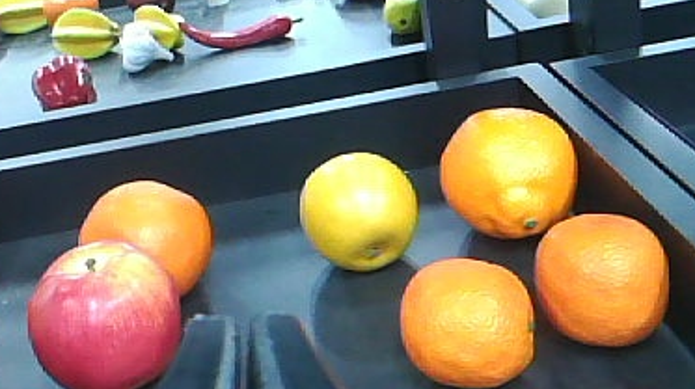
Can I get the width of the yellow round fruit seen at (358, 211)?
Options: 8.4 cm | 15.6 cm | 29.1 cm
8.4 cm
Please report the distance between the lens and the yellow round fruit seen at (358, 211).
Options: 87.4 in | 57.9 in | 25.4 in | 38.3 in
25.4 in
